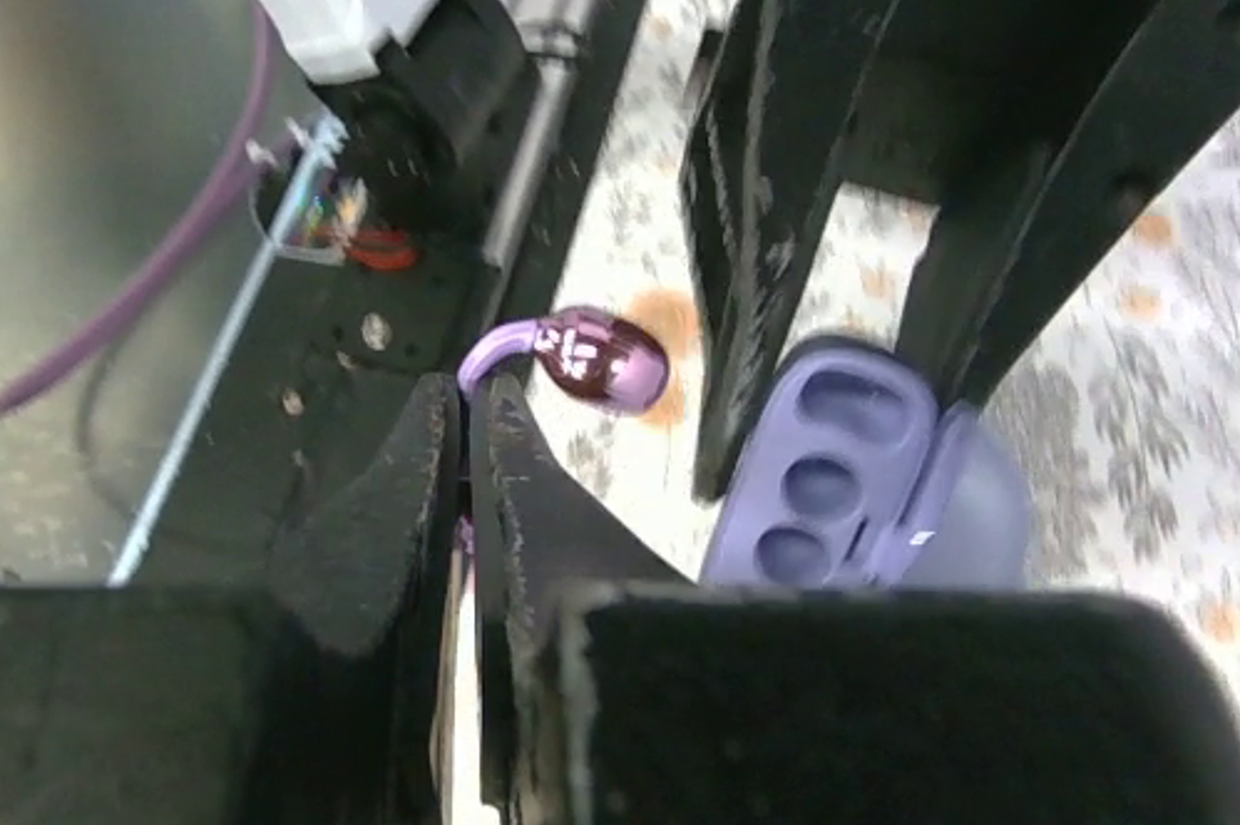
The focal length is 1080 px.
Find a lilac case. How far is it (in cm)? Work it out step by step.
Position in the image: (856, 460)
Edges: (747, 446), (939, 528)
Apparent size = sqrt((939 - 747)^2 + (528 - 446)^2) = 209 px
Real size ≈ 3.4 cm
Depth = focal length * real size / apparent size = 1080 * 3.4 / 209 = 17.6 cm
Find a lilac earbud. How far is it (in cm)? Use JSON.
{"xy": [600, 356], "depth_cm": 13.9}
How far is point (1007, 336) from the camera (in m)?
0.18
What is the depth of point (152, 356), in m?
0.56
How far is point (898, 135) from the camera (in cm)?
21.5
